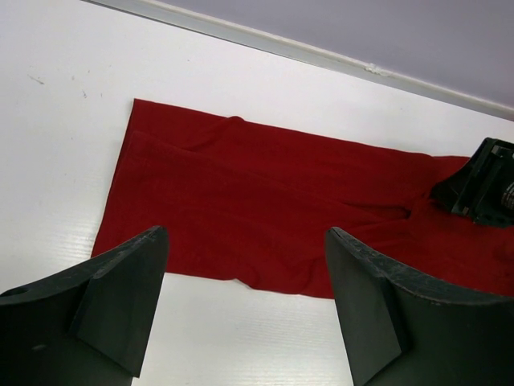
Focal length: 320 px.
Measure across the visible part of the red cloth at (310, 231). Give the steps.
Actual size ≈ 22.2 cm
Edge pixels: (300, 292), (327, 138)
Apparent size = √((327 − 300)² + (292 − 138)²) = 156 px
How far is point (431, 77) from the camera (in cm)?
54.3
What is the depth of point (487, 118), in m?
0.565
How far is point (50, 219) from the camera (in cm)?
35.0
